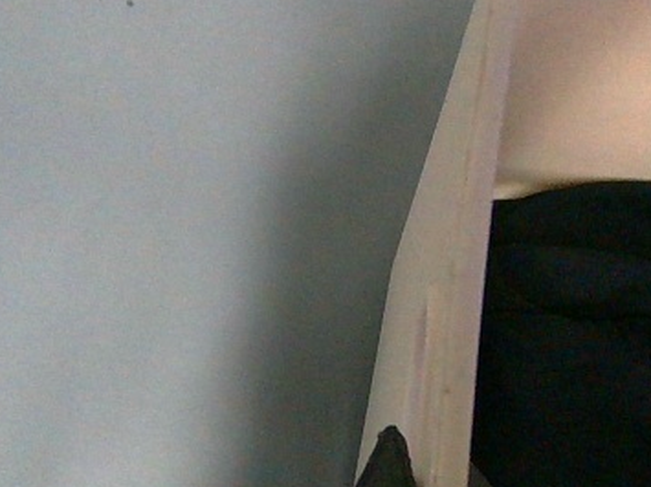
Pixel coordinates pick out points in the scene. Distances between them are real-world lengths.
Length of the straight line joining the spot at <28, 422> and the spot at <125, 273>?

They're about 6.8 cm apart.

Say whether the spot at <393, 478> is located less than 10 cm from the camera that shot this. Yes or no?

Yes

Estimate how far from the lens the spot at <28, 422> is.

Estimated at 27.8 cm.

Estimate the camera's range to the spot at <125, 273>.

The depth is 28.9 cm.

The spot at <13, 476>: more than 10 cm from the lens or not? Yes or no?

Yes

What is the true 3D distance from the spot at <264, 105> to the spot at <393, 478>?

About 23.8 cm, straight-line.

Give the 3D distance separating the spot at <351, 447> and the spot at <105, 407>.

It's about 9.7 cm.

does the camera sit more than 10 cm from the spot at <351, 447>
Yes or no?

Yes

